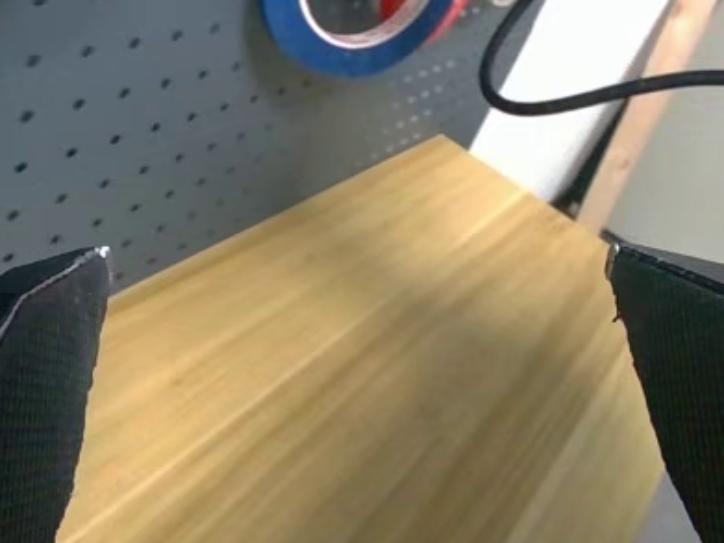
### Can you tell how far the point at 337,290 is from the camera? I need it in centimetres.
Approximately 45.6 centimetres.

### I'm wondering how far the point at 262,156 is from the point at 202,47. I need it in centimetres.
Roughly 12.8 centimetres.

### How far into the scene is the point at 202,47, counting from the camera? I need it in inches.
I'd estimate 13.4 inches.

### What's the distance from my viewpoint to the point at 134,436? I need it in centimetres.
About 33.4 centimetres from the camera.

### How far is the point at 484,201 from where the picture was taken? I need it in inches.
Looks like 23.9 inches.

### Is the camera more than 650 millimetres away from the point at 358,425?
No.

